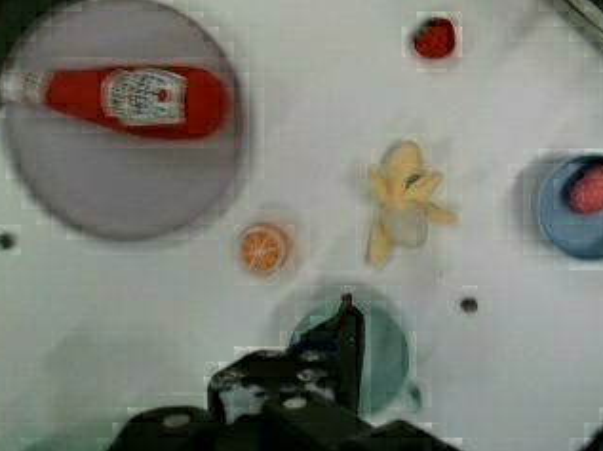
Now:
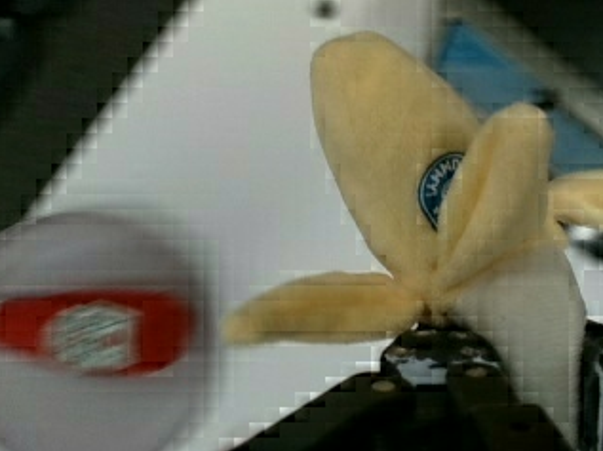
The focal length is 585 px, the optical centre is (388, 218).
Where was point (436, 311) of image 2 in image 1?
moved
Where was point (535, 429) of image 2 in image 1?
on the gripper
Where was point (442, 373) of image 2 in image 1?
on the gripper
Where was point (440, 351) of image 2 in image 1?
on the gripper
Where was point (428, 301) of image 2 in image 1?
moved
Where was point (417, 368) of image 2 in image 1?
on the gripper
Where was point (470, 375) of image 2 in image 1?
on the gripper
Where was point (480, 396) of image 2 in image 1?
on the gripper
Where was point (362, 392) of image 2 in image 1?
on the gripper
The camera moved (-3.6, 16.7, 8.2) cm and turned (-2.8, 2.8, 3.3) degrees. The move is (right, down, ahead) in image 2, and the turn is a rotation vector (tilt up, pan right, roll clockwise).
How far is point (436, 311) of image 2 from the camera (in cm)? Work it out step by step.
Same point in image 1: it moved, so can't triangulate
Depth ≈ 15.1 cm
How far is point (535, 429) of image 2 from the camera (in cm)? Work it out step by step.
Same point in image 1: it moves with the camera, so can't triangulate
Depth ≈ 8.7 cm
